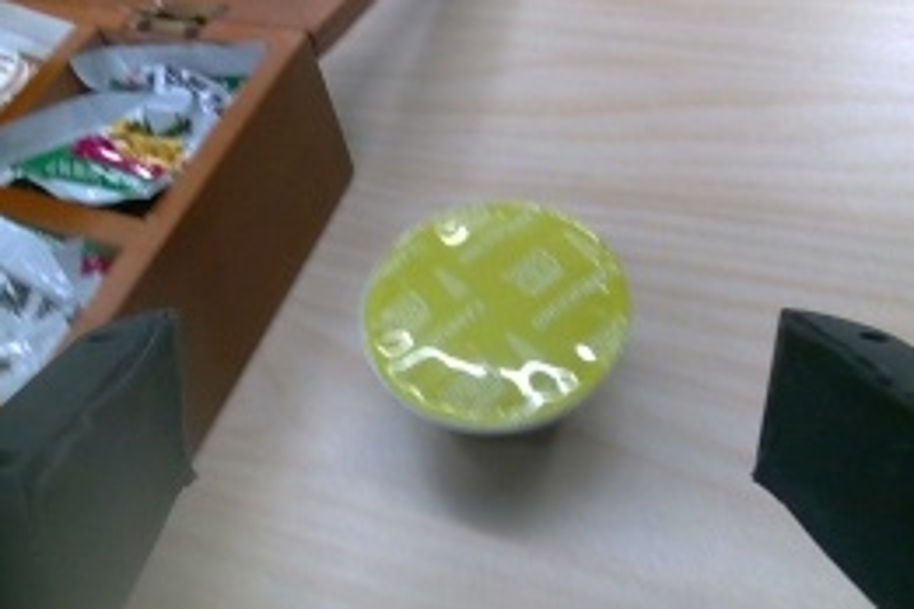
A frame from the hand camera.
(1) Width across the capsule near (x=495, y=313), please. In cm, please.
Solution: 5 centimeters, roughly.
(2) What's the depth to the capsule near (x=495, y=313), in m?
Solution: The depth is 0.15 meters.
